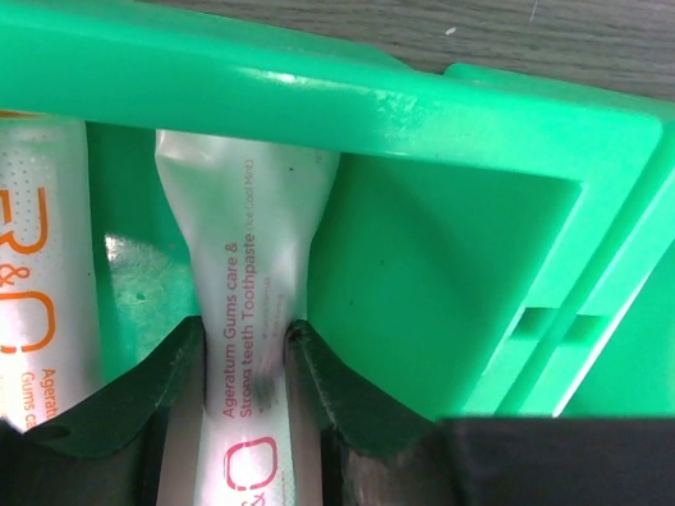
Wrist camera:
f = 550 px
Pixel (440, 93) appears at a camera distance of 7 cm.
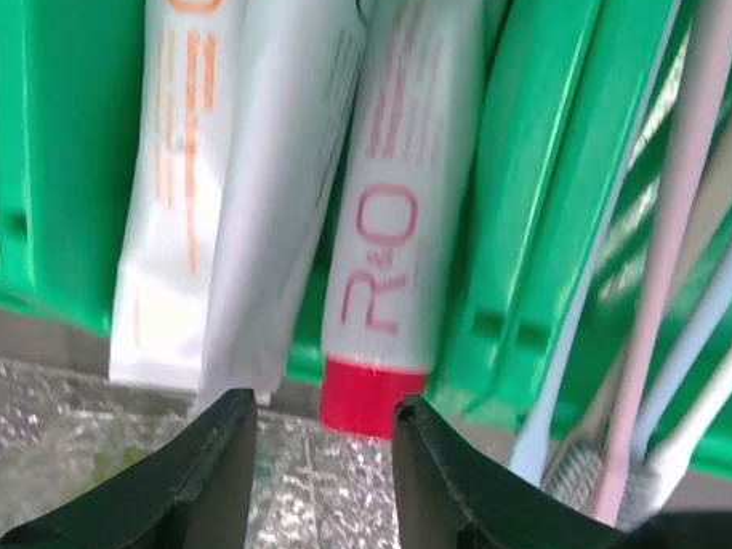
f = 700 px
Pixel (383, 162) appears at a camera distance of 17 cm.
